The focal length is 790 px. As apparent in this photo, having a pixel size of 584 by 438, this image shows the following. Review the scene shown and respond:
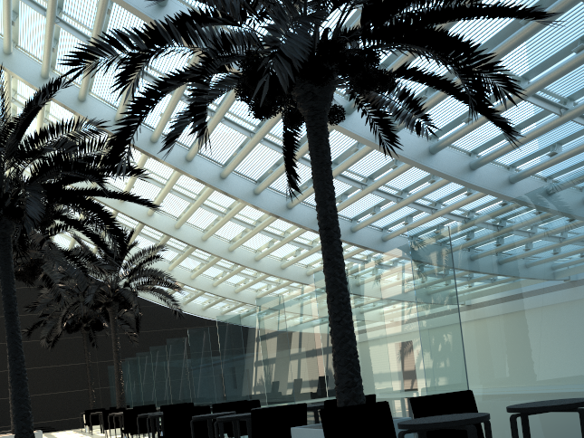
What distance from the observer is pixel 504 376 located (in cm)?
764

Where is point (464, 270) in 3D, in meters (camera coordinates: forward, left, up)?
(8.33, -1.83, -0.54)

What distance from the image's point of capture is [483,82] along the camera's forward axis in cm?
787

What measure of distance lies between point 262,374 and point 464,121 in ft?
20.0

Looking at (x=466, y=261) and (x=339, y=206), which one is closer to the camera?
(x=466, y=261)

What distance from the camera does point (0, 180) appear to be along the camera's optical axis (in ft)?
43.4

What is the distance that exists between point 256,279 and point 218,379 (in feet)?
38.5

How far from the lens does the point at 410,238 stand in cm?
843

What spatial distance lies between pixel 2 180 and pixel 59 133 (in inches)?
52.9

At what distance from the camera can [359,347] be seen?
428 inches

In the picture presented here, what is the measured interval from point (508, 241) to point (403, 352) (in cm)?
261

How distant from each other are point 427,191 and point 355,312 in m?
7.44

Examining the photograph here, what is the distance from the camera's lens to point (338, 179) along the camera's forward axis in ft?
61.3

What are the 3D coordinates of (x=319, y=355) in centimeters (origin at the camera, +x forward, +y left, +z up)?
(1232, -42, -214)

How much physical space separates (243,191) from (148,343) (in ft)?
62.1

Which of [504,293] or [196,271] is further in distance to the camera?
[196,271]

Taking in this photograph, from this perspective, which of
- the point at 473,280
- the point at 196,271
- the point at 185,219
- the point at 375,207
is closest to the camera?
the point at 473,280

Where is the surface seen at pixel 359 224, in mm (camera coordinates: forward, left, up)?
(21203, -1813, -166)

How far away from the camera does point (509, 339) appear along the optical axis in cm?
757

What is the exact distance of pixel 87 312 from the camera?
118 ft

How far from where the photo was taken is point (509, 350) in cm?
757

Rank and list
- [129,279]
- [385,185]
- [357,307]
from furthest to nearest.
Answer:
[129,279] → [385,185] → [357,307]

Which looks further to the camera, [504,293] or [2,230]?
[2,230]
